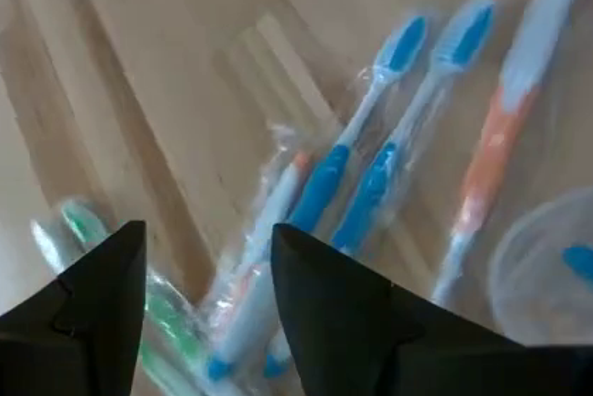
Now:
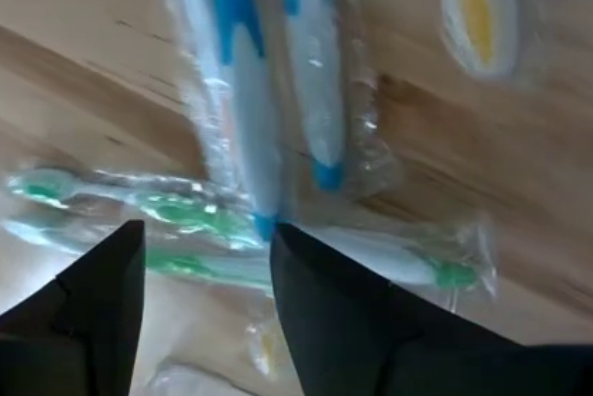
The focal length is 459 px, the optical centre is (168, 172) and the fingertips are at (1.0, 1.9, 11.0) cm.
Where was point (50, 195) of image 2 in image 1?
[81, 230]
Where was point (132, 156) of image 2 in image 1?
[159, 254]
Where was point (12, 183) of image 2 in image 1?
[61, 204]
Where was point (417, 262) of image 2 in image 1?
out of view
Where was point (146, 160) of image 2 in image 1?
[165, 264]
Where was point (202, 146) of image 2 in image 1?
[210, 285]
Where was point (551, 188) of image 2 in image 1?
out of view
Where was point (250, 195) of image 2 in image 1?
[221, 343]
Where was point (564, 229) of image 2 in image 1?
out of view
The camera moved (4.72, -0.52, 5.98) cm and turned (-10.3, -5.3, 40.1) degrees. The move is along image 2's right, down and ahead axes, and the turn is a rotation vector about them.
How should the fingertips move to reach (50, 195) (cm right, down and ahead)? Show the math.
Same point in image 1: (81, 230)
Lens distortion: small
With the camera's turn undone = (81, 230) rotated by (10.3, 5.3, -40.1) degrees = (151, 181)
Parallax in x = 151 - 50 = 101 px
Pixels from centre = 151 - 168 = -17 px
Depth = (focal length · move right - pixels from centre · move ahead) / parallax = (459 · 4.72 - (-17) · 5.98) / 101 = (2166.48 - (-101.66)) / 101 = 2268.14 / 101 = 22.5 cm
Right of the camera = (x - centre x) · depth / focal length = (50 - 168) · 22.5 / 459 = -5.8 cm
Down from the camera = (y - centre y) · depth / focal length = (195 - 172) · 22.5 / 459 = 1.1 cm
Offset = (right, down, depth) - fingertips = (-5.8, 1.1, 22.5) - (1.0, 1.9, 11.0) = (-6.8, -0.8, 11.5) cm
Between the fingers? no
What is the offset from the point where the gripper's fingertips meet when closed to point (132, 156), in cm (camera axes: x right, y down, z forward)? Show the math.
Same point in image 1: (159, 254)
Lens distortion: small
With the camera's turn undone = (159, 254) rotated by (10.3, 5.3, -40.1) degrees = (225, 150)
Parallax in x = 225 - 132 = 93 px
Pixels from centre = 225 - 168 = 57 px
Depth = (focal length · move right - pixels from centre · move ahead) / parallax = (459 · 4.72 - 57 · 5.98) / 93 = (2166.48 - 340.86) / 93 = 1825.62 / 93 = 19.6 cm
Right of the camera = (x - centre x) · depth / focal length = (132 - 168) · 19.6 / 459 = -1.5 cm
Down from the camera = (y - centre y) · depth / focal length = (156 - 172) · 19.6 / 459 = -0.7 cm
Offset = (right, down, depth) - fingertips = (-1.5, -0.7, 19.6) - (1.0, 1.9, 11.0) = (-2.5, -2.6, 8.6) cm
Between the fingers? no
